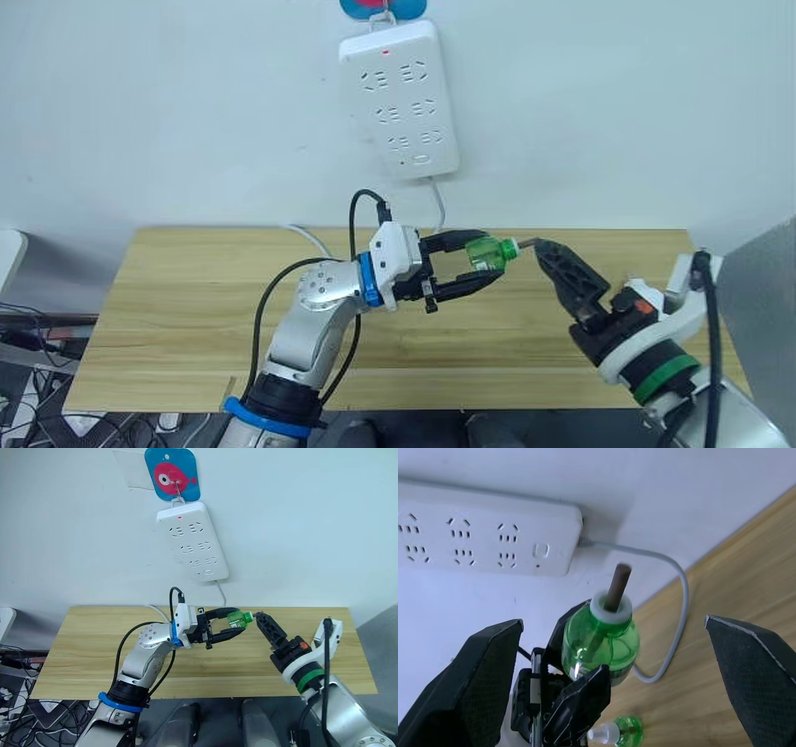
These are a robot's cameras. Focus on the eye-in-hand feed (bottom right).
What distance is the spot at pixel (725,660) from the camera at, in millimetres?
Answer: 93
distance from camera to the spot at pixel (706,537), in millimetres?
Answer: 349
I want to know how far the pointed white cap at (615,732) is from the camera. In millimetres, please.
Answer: 384
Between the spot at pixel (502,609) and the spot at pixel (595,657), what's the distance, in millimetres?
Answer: 293
